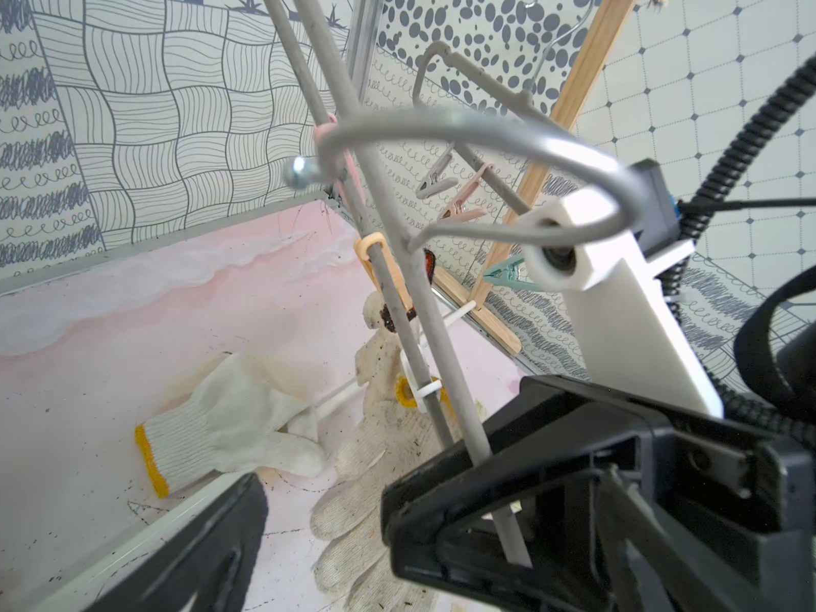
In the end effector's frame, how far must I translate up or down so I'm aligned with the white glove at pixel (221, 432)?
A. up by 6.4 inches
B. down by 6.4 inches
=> B. down by 6.4 inches
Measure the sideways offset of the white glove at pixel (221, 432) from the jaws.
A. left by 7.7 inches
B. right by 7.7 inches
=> A. left by 7.7 inches
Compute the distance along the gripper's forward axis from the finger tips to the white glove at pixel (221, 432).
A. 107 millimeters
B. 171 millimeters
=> B. 171 millimeters
